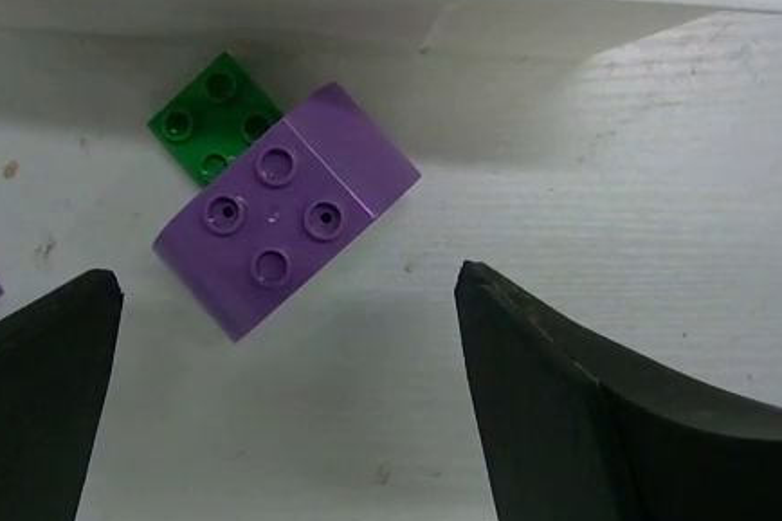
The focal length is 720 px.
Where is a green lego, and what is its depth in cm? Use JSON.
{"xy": [222, 112], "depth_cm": 20.4}
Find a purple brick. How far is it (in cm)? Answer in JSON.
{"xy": [314, 182], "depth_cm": 16.0}
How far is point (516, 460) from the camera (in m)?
0.108
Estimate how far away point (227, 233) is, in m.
0.162
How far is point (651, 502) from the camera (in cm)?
6.5
